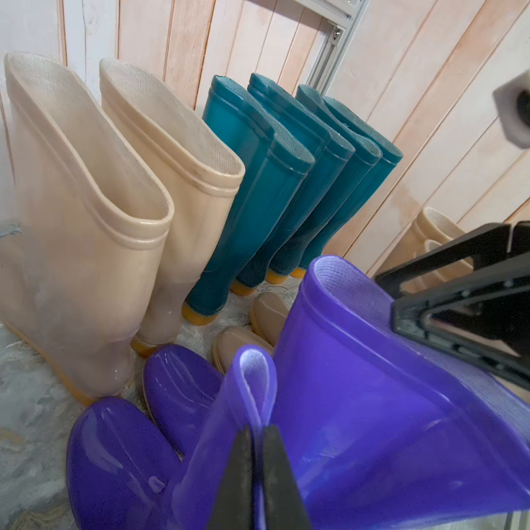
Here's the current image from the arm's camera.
Query: Would taping a card over the left half of the image leave the purple rain boot @ [181, 380] mostly uncovered?
Result: no
Query: Cropping steadily from the left border, which object starts losing pixels first: the beige boot @ [72, 274] or the dark teal rain boot @ [278, 160]?
Result: the beige boot
Query: Excluding the object nearer the left edge of the view, which one remains, the purple rain boot @ [181, 380] or the beige boot @ [72, 274]?
Result: the purple rain boot
Query: Flicking between left and right images of a stereo camera here, which would appear to jump less: the beige boot @ [72, 274] or the purple rain boot @ [181, 380]?
Result: the purple rain boot
